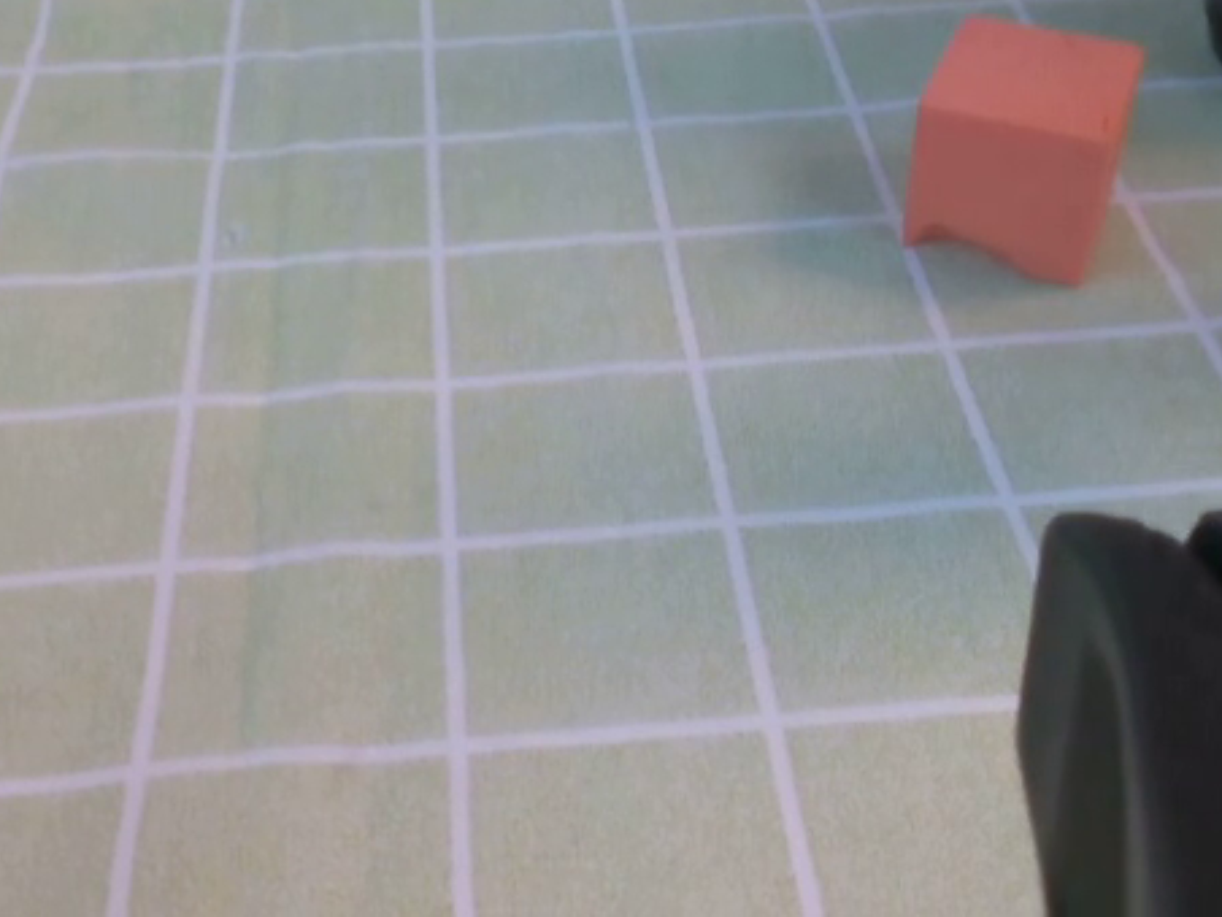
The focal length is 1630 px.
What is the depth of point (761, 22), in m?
0.40
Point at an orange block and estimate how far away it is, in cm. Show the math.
Position in the image: (1025, 106)
Edges: (989, 252), (1045, 31)
Size in pixels = √((1045 - 989)² + (252 - 31)²) = 228 px
Real size ≈ 4.5 cm
Distance = focal length · real size / size in pixels = 1630 · 4.5 / 228 = 32.2 cm
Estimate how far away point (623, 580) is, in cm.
27.2
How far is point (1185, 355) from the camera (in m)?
0.30
